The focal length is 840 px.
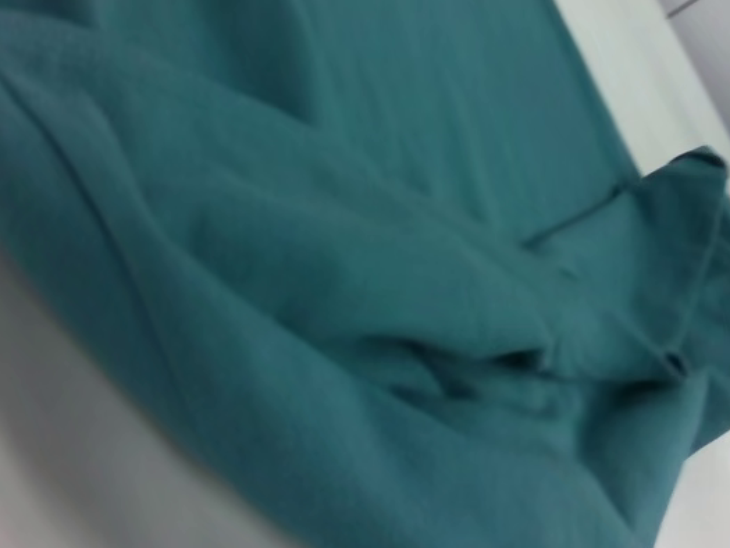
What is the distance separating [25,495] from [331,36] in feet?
0.731

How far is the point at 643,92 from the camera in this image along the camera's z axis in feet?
2.153

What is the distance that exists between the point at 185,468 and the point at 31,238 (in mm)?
64

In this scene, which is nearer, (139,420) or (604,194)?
(139,420)

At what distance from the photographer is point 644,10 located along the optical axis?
2.569 ft

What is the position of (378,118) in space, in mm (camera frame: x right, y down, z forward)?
(6, -62, 338)

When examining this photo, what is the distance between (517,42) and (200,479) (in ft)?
1.183

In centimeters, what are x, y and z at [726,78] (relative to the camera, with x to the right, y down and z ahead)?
(36.6, -19.9, 87.0)

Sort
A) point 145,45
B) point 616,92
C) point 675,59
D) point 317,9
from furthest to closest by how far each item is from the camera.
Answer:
point 675,59, point 616,92, point 317,9, point 145,45

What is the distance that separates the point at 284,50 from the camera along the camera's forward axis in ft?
0.991

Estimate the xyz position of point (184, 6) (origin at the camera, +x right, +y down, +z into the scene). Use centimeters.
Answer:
(-6.0, -8.8, 28.0)

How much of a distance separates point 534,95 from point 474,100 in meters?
0.072

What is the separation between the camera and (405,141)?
1.135ft

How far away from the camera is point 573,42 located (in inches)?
21.15

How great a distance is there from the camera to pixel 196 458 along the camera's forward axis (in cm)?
20.5

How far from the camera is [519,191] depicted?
404 millimetres

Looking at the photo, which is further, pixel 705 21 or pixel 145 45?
pixel 705 21

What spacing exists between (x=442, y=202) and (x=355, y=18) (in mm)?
87

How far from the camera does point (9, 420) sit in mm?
175

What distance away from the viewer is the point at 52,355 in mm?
189

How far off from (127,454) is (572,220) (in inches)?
11.60

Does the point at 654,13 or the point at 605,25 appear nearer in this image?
the point at 605,25

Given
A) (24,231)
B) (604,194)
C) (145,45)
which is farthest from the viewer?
(604,194)
